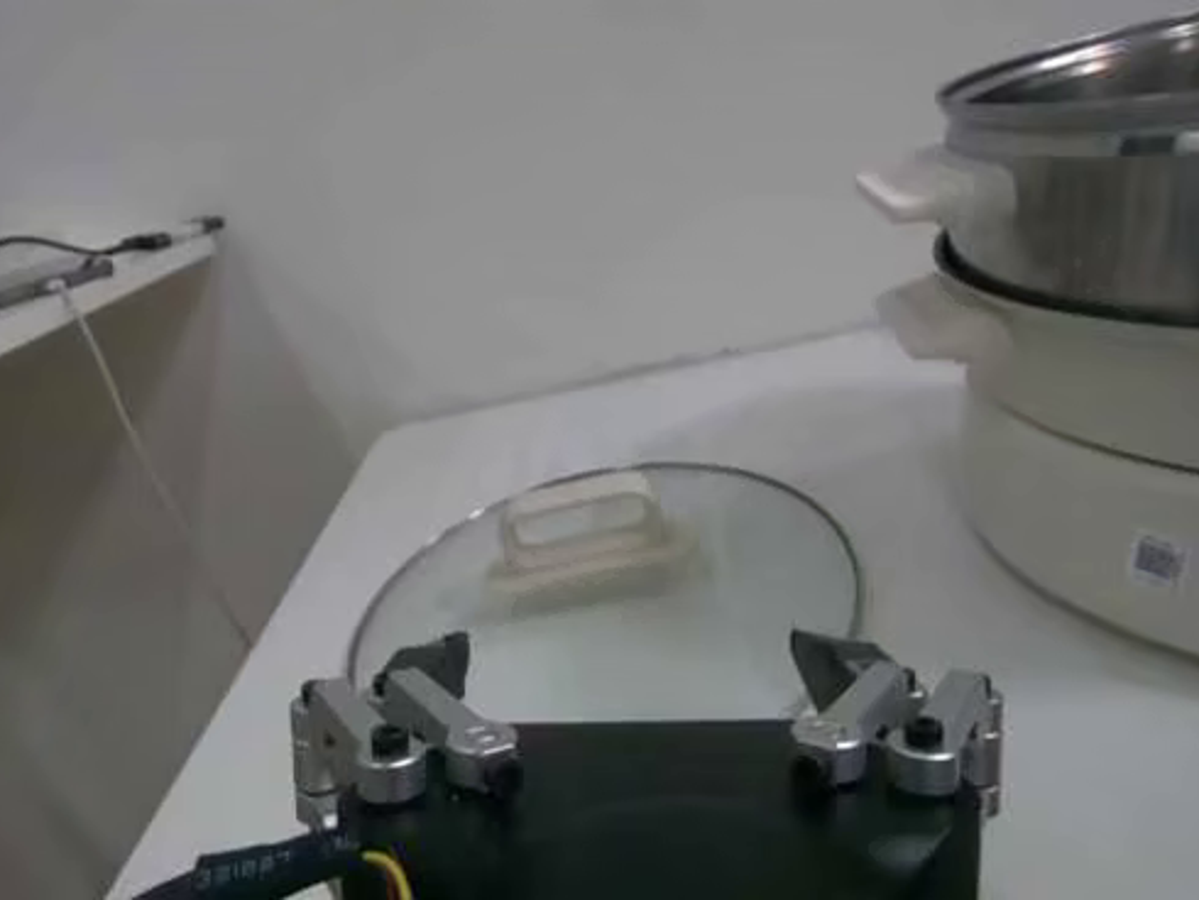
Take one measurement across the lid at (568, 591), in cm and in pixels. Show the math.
Real size: about 28.5 cm
Edges: (380, 591), (860, 591)
Size in pixels = 860 - 380 = 480 px
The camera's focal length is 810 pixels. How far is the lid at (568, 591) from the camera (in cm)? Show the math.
Distance = focal length * real size / size in pixels = 810 * 28.5 / 480 = 48.1 cm
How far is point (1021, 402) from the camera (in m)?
0.34
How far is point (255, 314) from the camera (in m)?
0.74
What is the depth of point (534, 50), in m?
0.64
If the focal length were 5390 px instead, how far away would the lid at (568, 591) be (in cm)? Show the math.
Distance = focal length * real size / size in pixels = 5390 * 28.5 / 480 = 320.0 cm
